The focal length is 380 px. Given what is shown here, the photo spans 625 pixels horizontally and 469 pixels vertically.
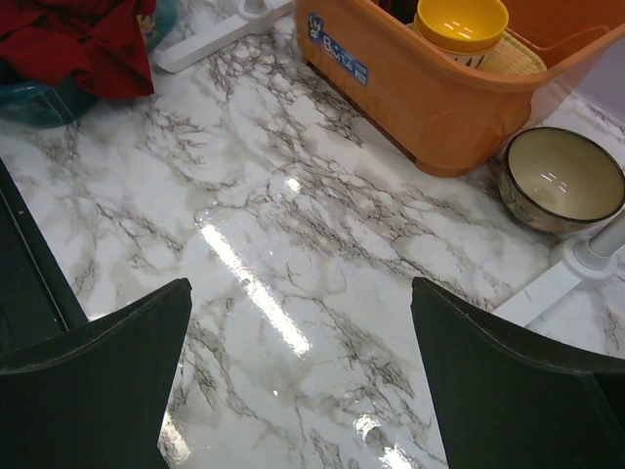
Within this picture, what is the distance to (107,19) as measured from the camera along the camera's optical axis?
0.470 metres

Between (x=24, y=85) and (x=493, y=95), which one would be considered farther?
(x=24, y=85)

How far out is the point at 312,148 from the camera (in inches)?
19.89

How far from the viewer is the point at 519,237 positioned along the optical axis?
0.448 m

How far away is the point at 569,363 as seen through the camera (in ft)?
0.213

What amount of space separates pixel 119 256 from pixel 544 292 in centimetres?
45.8

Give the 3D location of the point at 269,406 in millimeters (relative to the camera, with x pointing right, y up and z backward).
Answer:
(-43, -158, -354)

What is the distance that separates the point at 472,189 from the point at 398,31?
0.214 metres

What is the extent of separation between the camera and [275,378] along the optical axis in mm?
367

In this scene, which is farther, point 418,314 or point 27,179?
point 27,179

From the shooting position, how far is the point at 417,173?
0.490 m

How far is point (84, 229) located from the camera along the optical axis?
17.27 inches

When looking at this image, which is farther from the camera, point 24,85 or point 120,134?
point 120,134

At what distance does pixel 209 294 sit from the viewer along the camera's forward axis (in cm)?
40.5

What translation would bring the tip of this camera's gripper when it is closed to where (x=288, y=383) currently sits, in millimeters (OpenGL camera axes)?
(-19, -120, -215)

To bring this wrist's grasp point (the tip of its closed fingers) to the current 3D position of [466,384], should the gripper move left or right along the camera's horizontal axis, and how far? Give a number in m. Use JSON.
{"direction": "right", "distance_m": 0.044}

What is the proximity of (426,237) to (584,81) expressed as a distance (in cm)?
38.0

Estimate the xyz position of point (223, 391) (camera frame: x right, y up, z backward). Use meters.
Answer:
(-0.087, -0.146, -0.360)

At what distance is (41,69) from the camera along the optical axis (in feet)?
1.362

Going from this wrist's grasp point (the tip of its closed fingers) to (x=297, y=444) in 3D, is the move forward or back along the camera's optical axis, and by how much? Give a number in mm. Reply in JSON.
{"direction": "forward", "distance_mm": 191}

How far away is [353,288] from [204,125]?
0.987 feet

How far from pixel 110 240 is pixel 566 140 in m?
0.542

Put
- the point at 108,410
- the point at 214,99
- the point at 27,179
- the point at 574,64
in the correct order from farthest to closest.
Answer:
the point at 214,99 > the point at 27,179 > the point at 574,64 > the point at 108,410

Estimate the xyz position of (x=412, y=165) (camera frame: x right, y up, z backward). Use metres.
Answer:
(0.126, 0.092, -0.496)

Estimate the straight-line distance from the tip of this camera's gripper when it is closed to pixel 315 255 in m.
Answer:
0.281

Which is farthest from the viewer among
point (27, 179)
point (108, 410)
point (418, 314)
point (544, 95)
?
point (27, 179)

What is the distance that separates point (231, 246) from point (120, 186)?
0.167m
